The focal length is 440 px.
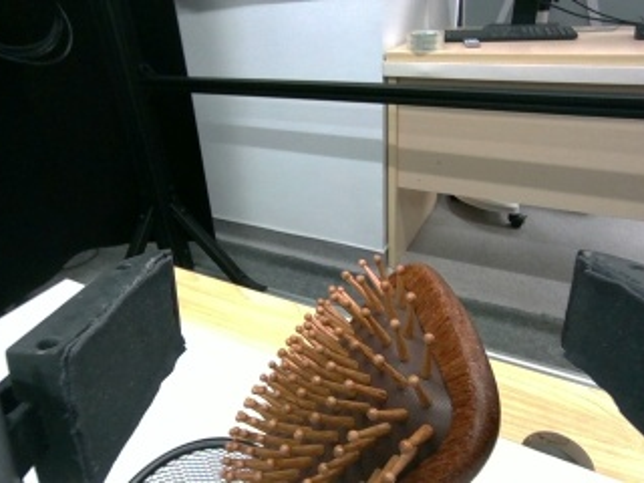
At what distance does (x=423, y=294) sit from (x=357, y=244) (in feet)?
4.767

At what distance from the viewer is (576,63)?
1006mm

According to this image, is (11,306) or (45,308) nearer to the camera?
(45,308)

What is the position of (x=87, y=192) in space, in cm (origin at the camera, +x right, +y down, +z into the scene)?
(-76.2, -16.0, 143.1)

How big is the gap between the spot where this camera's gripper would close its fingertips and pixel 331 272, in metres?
1.524

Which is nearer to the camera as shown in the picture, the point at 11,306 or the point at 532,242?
the point at 11,306

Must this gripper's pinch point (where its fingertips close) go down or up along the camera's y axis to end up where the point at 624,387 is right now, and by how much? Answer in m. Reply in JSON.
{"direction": "down", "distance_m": 0.021}

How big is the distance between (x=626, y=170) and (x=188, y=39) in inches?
54.47

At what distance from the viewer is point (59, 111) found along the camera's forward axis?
4.239ft

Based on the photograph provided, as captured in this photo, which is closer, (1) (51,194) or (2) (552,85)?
(2) (552,85)

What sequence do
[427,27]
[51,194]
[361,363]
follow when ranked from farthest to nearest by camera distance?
[427,27], [51,194], [361,363]

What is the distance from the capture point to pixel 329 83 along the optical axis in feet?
3.349

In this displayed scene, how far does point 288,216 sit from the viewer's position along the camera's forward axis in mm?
1670

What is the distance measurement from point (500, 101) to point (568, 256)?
0.959 m

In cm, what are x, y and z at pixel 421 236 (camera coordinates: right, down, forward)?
(40.5, -2.0, 176.9)

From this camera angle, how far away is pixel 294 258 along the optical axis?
5.673 feet

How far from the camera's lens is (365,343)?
0.414 feet

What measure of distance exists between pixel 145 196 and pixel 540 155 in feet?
4.022

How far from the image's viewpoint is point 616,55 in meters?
0.995

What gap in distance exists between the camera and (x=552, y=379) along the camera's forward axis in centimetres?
37.9

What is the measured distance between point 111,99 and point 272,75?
516mm

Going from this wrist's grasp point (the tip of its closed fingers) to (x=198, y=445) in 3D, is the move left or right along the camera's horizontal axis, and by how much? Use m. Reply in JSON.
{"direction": "left", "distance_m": 0.073}

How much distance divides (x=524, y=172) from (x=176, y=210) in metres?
1.104

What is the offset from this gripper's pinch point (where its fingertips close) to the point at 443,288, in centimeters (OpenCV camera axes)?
(2.7, 0.8, 2.5)

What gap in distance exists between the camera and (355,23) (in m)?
1.203

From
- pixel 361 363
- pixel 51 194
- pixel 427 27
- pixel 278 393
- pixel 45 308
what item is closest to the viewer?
pixel 361 363

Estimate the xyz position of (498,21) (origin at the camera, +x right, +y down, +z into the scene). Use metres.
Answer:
(0.738, -0.923, 1.805)
